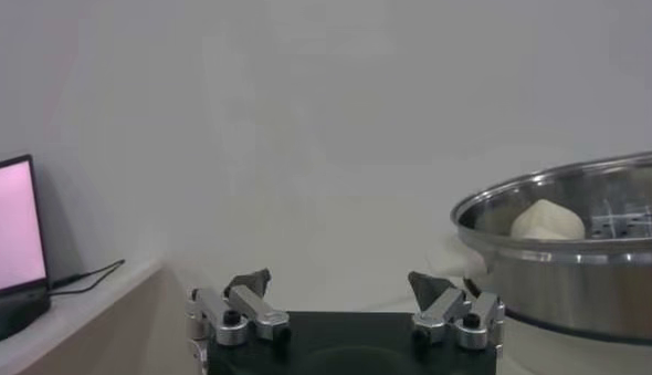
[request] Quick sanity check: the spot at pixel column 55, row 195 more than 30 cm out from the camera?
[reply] yes
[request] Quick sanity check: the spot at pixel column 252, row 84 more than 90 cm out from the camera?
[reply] no
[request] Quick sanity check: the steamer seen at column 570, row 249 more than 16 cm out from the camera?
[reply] yes
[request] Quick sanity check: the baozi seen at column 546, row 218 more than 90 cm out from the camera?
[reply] no
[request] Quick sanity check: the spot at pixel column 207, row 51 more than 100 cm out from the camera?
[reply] no
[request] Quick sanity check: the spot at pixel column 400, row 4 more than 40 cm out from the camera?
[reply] yes
